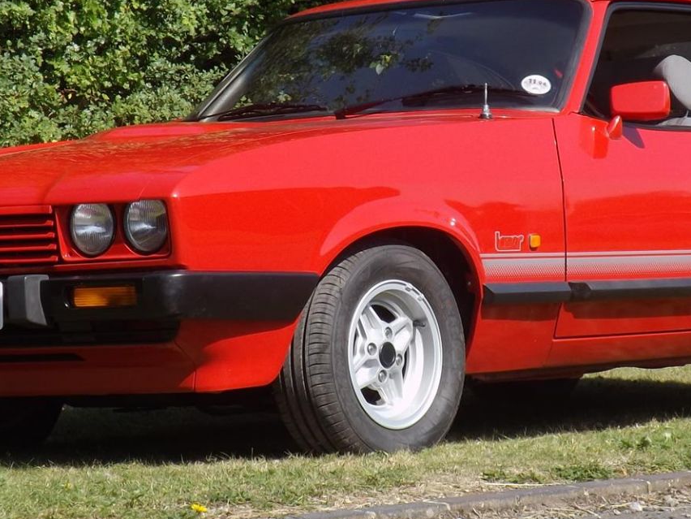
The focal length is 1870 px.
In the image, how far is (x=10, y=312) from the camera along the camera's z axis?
5.68 meters

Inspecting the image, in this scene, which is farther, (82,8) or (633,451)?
(82,8)

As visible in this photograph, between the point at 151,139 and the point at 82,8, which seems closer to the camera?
the point at 151,139

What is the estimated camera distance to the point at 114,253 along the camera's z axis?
561cm

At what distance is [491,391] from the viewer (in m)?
9.19

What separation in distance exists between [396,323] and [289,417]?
49 centimetres

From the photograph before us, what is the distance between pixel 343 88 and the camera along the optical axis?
6.97m

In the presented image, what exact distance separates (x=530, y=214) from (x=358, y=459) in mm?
1127

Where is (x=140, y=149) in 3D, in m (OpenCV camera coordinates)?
(-0.68, -0.37, 6.26)

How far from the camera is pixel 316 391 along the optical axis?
5.87m

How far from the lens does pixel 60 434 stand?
303 inches

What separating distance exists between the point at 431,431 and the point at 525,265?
674 mm

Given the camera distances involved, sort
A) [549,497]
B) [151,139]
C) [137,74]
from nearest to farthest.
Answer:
[549,497], [151,139], [137,74]

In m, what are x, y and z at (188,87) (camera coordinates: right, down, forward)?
(-1.17, -1.28, 13.92)

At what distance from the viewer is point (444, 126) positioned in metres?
6.36

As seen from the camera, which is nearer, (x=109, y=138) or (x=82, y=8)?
(x=109, y=138)

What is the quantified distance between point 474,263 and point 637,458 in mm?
842

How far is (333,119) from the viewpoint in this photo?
6733 millimetres

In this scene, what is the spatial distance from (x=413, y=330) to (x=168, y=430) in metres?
1.91

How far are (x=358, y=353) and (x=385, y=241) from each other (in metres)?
0.38

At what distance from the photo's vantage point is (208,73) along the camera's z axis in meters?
14.3

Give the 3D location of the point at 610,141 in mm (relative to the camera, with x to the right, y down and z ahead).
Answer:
(965, -428, 6768)

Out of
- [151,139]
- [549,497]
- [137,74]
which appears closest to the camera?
[549,497]
